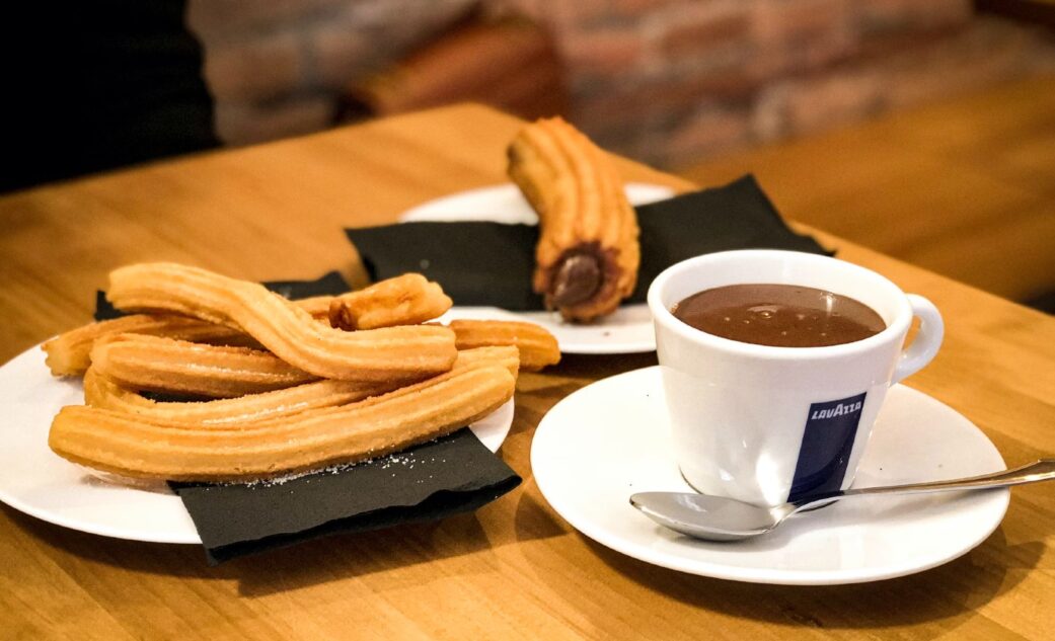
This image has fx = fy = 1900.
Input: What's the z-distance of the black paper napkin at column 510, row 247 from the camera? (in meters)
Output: 0.845
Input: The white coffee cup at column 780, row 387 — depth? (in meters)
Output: 0.588
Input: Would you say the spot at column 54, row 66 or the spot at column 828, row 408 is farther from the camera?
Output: spot at column 54, row 66
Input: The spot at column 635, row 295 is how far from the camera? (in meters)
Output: 0.800
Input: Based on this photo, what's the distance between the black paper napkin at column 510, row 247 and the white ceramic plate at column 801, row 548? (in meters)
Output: 0.292
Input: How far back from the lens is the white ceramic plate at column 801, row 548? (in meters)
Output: 0.588
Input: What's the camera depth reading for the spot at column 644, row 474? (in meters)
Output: 0.634
